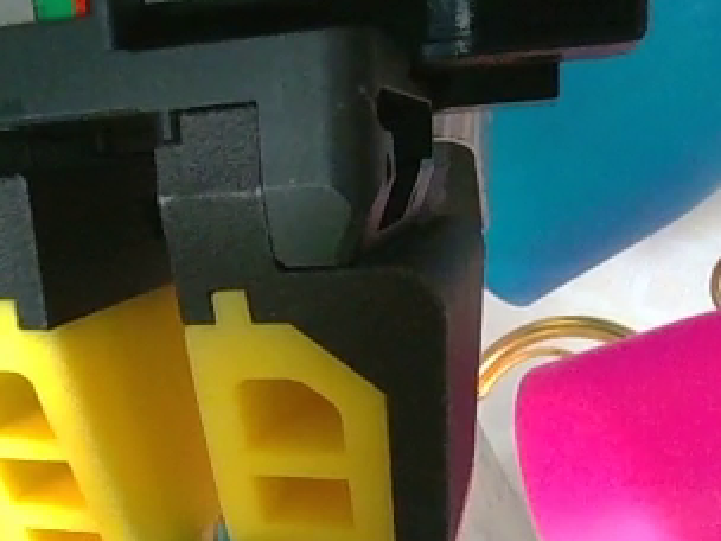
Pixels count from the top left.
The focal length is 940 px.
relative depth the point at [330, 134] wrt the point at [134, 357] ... -0.028 metres
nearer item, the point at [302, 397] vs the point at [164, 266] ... the point at [302, 397]
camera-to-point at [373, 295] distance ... 0.085 metres
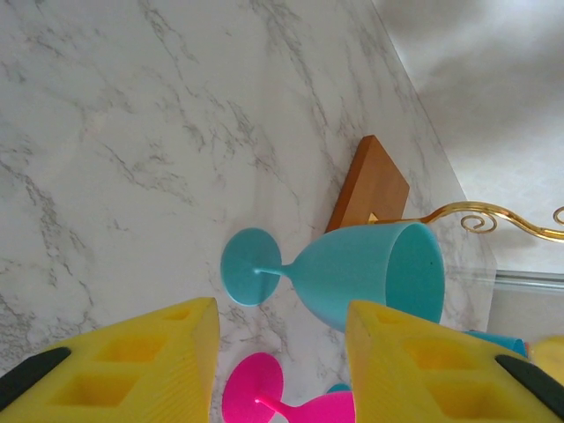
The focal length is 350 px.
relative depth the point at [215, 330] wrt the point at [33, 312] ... -0.125 metres
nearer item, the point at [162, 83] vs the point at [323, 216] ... the point at [162, 83]
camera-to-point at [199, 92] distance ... 0.305 metres
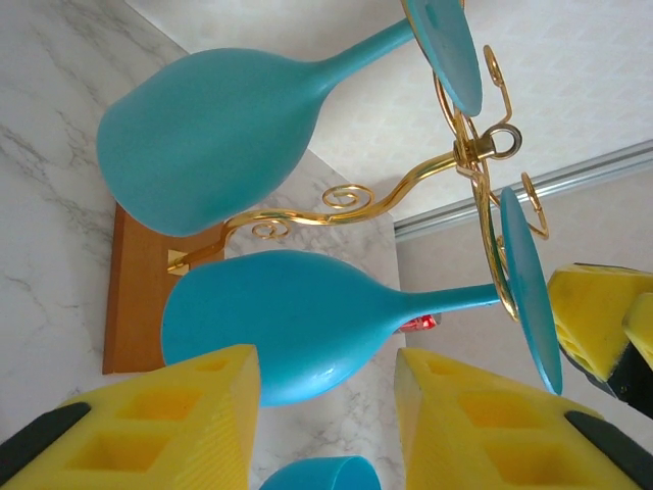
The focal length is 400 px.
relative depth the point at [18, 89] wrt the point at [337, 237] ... -0.382 metres
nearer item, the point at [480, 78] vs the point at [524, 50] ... the point at [480, 78]
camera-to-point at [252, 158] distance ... 0.174 metres
